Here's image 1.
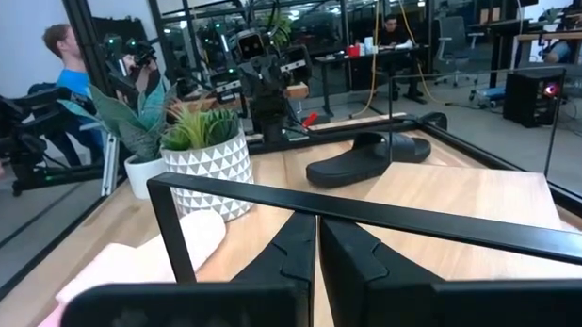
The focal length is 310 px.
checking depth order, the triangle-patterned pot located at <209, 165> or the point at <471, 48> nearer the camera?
The triangle-patterned pot located at <209, 165>
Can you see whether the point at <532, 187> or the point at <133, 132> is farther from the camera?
The point at <133, 132>
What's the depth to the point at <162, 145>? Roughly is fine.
Roughly 47 cm
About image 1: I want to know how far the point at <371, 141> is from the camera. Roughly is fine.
Roughly 64 cm
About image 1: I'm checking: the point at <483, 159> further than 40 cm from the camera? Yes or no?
Yes
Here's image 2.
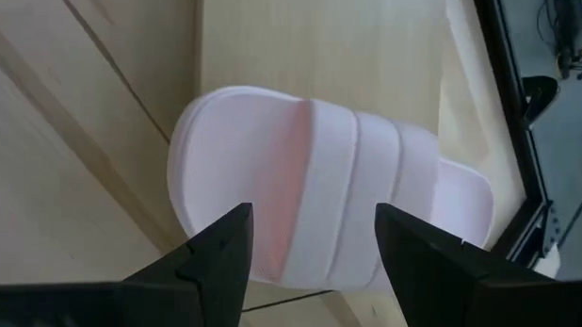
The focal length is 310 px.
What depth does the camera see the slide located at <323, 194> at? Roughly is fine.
Roughly 14 cm
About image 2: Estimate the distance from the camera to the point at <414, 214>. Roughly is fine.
Roughly 15 cm
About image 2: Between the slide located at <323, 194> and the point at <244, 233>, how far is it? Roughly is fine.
Roughly 6 cm
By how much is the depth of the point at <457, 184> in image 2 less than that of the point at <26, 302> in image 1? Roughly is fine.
15 cm
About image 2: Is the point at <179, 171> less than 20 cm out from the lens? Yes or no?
Yes
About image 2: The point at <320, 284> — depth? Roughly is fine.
Roughly 14 cm
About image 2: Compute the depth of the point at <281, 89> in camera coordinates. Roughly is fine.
Roughly 18 cm
